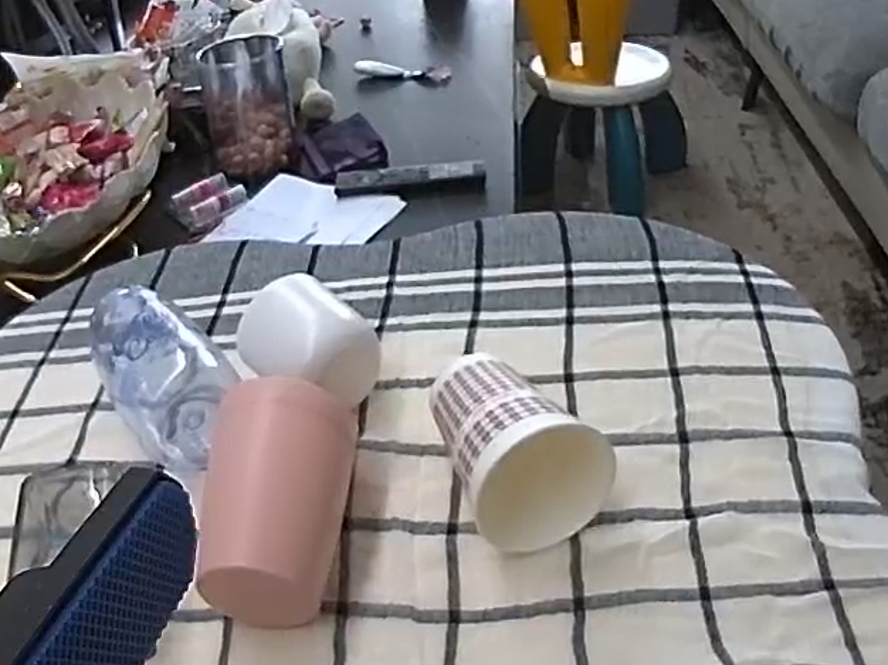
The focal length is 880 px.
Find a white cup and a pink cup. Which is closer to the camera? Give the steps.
White cup: at (295, 328), depth ≈ 46.3 cm
Pink cup: at (278, 475), depth ≈ 37.2 cm
Comparison: 37.2 < 46.3
Answer: pink cup
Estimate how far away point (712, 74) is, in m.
2.162
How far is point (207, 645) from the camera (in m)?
0.353
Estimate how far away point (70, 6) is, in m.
2.299
